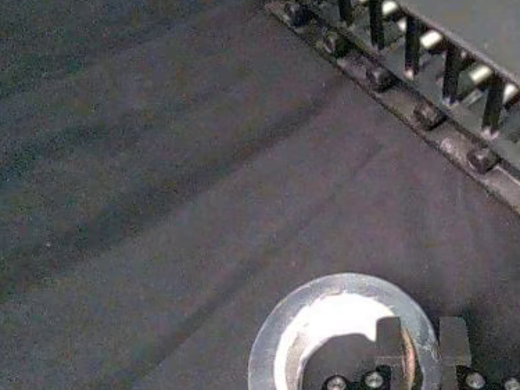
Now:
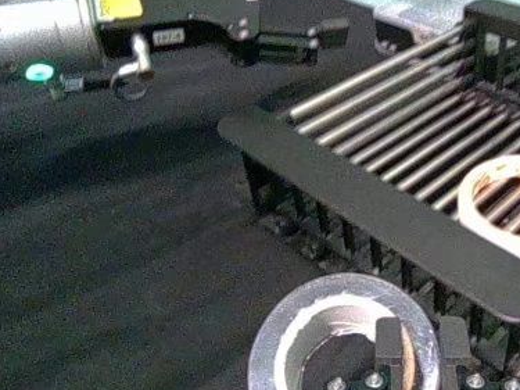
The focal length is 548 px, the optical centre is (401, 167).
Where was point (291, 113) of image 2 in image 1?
out of view
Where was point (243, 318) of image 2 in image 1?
[244, 121]
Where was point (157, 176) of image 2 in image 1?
out of view
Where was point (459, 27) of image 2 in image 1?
out of view
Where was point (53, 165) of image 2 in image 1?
out of view
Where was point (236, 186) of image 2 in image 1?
out of view
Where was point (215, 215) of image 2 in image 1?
out of view
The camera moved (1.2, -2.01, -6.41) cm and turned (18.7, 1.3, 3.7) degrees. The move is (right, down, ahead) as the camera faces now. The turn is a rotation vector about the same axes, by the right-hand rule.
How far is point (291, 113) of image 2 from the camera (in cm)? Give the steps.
Same point in image 1: out of view, so can't triangulate
Depth by eye ~ 34.2 cm
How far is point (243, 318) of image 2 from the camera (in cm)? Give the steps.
Same point in image 1: (244, 121)
Lens distortion: small
Without the rotation = (244, 121) rotated by (-18.7, -1.3, -3.7) degrees = (229, 314)
Shift in x = 229 - 243 = -14 px
Pixels from centre = 229 - 401 = -172 px
Depth = (focal length * move right - pixels from centre * move ahead) / shift = (548 * 1.2 - (-172) * (-6.41)) / (-14) = (657.6 - 1102.52) / (-14) = -444.92 / (-14) = 31.8 cm
